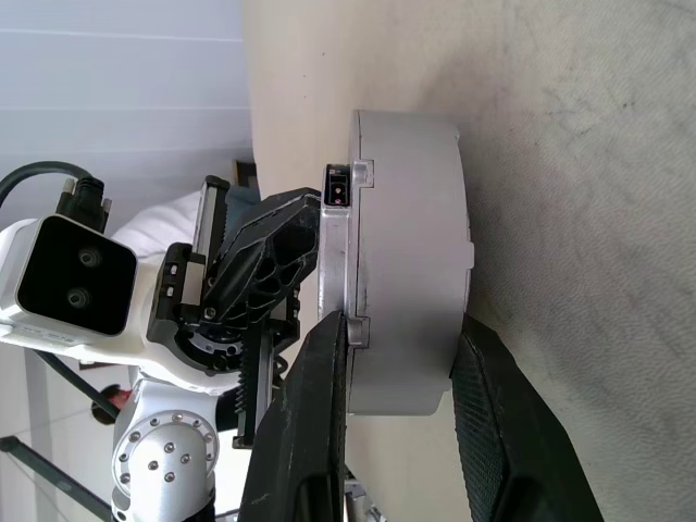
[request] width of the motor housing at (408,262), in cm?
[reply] 3 centimetres
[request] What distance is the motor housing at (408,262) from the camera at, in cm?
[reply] 8 centimetres
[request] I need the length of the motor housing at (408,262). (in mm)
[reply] 73 millimetres
